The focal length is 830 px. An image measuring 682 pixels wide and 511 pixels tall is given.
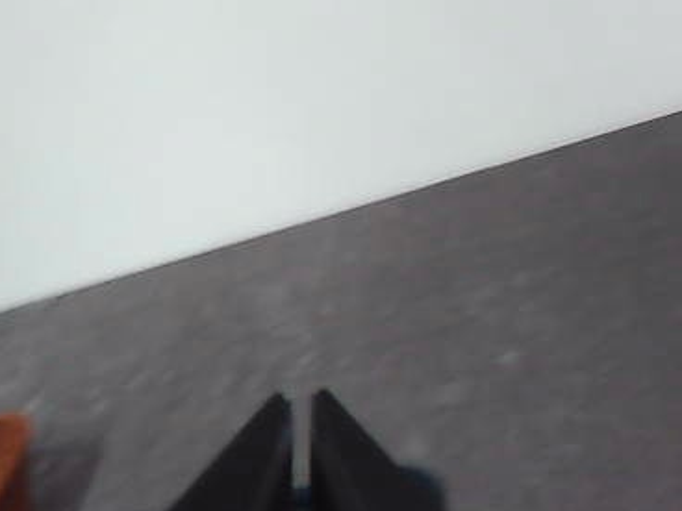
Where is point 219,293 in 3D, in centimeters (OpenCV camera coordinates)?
(-11.0, 3.4, 75.3)

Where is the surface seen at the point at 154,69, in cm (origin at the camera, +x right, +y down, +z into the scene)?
(-17.0, -17.0, 74.9)

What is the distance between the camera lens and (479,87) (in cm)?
73.4

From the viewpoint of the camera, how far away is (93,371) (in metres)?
0.715

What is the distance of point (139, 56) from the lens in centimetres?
74.4

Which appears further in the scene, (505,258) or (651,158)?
(651,158)

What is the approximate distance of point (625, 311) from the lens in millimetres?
538

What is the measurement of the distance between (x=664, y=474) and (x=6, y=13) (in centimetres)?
64.1

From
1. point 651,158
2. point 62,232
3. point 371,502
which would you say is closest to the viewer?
point 371,502

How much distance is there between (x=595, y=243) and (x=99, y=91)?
458mm

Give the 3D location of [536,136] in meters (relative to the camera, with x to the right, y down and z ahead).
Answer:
(0.174, -0.107, 0.753)

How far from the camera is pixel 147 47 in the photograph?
740 millimetres

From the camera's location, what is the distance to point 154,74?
29.59 inches

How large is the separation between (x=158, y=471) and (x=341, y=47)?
1.266 feet

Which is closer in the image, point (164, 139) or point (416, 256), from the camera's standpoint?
point (416, 256)

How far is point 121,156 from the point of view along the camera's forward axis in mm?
796

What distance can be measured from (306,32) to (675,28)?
304mm

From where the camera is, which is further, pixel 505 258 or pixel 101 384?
pixel 101 384

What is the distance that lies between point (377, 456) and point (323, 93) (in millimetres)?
670

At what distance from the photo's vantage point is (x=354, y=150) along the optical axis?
774 mm

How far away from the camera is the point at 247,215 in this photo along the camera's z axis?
0.819m

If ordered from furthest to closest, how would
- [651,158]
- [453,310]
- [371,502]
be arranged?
[651,158], [453,310], [371,502]

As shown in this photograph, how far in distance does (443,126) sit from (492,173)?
0.198ft
